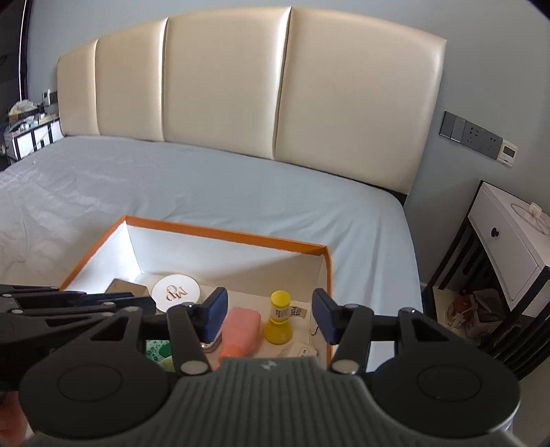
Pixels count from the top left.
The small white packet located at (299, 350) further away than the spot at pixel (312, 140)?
No.
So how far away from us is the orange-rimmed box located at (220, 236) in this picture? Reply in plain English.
From the viewpoint of this photo, the orange-rimmed box located at (220, 236) is 32.6 centimeters away.
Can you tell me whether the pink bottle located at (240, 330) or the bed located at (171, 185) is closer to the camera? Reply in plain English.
Looking at the pink bottle located at (240, 330) and the bed located at (171, 185), the camera sits closer to the pink bottle.
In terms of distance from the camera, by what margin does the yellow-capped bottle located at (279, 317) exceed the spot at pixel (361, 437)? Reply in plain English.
The depth gap between the spot at pixel (361, 437) and the farther yellow-capped bottle located at (279, 317) is 25.5 centimeters.
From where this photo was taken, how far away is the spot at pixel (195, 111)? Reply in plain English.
The distance from the camera to the spot at pixel (195, 111) is 81.5 centimeters.
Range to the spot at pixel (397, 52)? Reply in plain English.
The z-distance from the camera to the spot at pixel (397, 52) is 51.2 centimeters.
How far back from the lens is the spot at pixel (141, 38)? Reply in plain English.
Looking through the camera, the spot at pixel (141, 38) is about 69.1 centimeters away.
